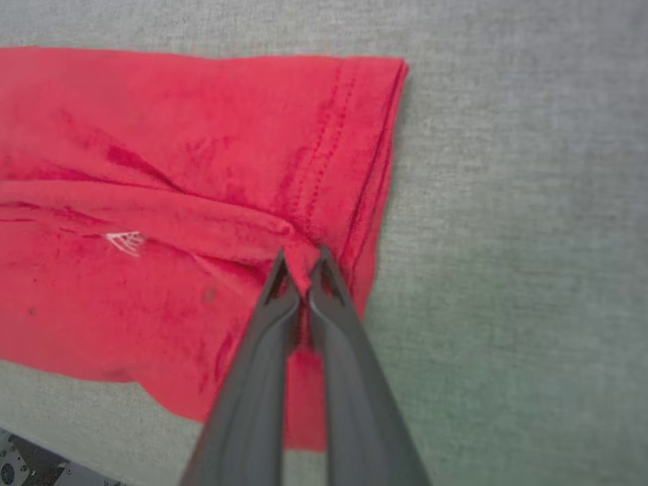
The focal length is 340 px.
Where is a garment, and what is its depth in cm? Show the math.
Pixel: (96, 181)
Opposite edges: (125, 381), (135, 53)
Size in pixels = √((135 - 125)² + (381 - 53)²) = 328 px
True size ≈ 13.1 cm
Depth = focal length × true size / size in pixels = 340 × 13.1 / 328 = 13.6 cm
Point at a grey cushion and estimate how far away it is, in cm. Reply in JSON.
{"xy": [553, 313], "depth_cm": 9.2}
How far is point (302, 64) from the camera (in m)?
0.11
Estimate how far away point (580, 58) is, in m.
0.10
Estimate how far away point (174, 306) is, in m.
0.13
